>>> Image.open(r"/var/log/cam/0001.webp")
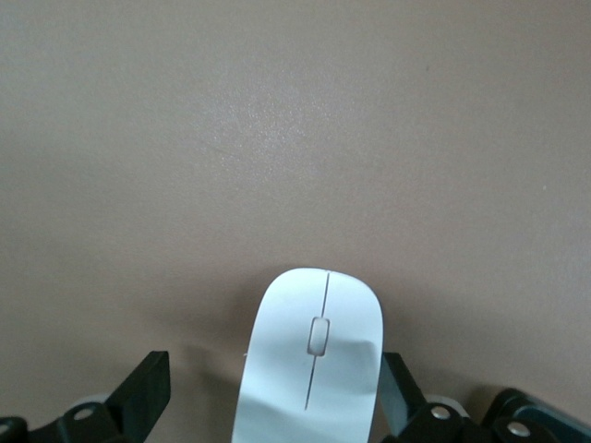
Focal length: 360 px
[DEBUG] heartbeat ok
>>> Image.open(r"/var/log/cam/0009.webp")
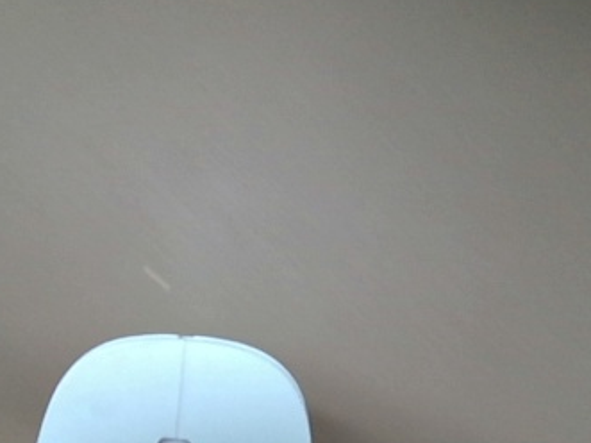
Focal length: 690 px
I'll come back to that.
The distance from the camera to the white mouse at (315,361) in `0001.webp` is 0.154 m.
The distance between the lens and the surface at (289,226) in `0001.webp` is 0.174 m.
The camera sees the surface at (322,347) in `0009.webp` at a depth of 0.282 m.
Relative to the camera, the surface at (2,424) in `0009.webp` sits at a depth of 0.271 m.
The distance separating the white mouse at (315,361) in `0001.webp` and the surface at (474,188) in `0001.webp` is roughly 0.110 m.
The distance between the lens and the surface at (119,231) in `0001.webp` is 0.176 m.
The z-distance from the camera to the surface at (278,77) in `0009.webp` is 0.294 m.
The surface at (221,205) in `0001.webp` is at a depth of 0.174 m.
